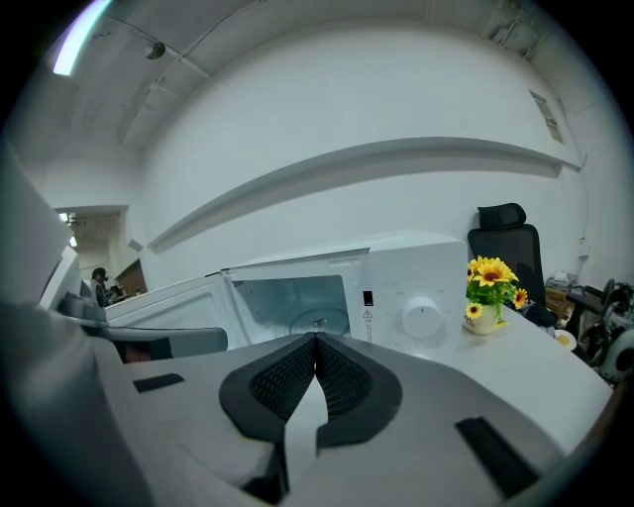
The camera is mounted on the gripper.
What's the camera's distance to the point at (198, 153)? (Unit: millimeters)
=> It's roughly 940 mm from the lens.
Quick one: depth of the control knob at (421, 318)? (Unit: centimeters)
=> Maybe 11.7 cm.
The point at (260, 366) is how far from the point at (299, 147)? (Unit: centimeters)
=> Best guess: 98.5 cm.
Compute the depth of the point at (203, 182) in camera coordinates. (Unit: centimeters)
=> I'd estimate 96.7 cm.
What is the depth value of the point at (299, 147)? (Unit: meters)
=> Its depth is about 0.753 m.
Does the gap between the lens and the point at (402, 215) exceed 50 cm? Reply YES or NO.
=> YES
